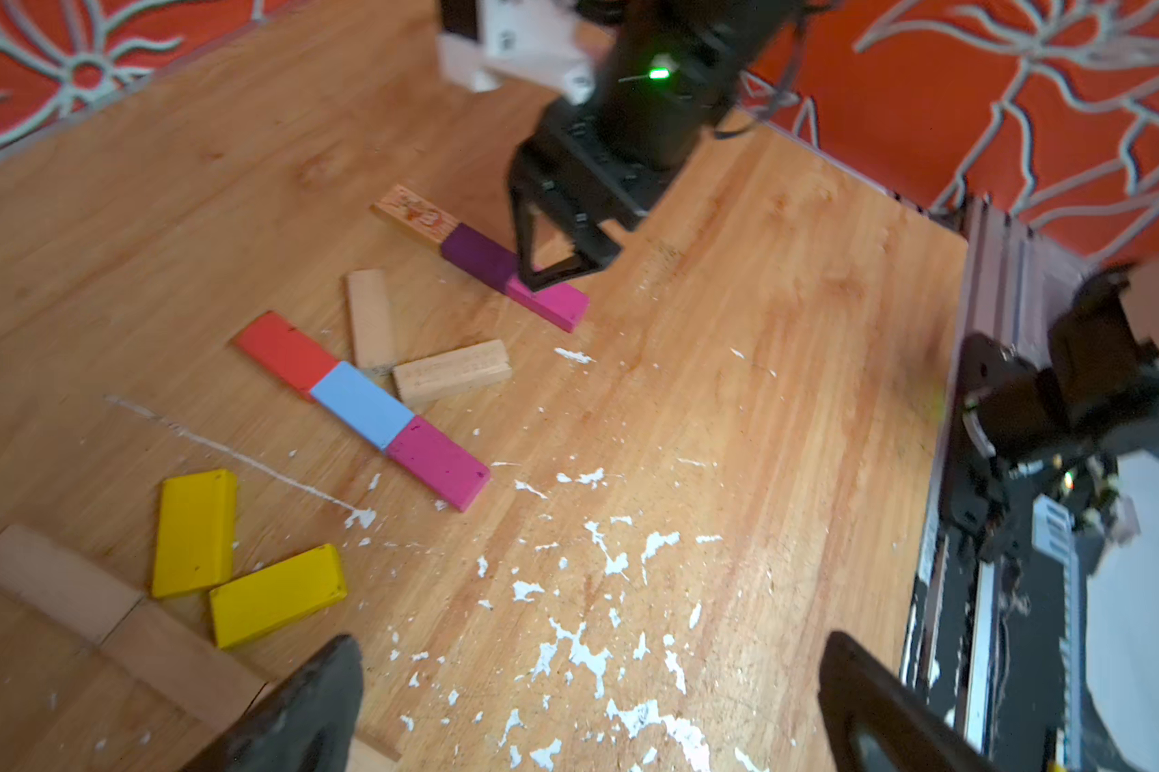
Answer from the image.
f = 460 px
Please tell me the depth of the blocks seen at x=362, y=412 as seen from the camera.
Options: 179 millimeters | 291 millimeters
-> 291 millimeters
